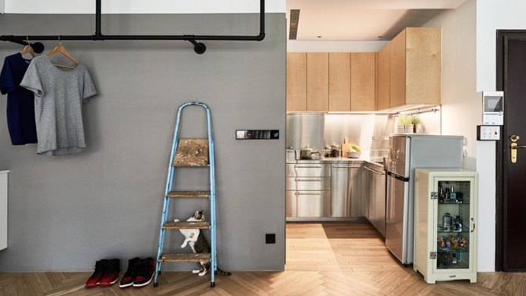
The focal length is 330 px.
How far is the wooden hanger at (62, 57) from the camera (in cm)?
258.4
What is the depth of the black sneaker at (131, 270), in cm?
265.6
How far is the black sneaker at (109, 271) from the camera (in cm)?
268.4
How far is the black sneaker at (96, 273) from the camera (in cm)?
265.8
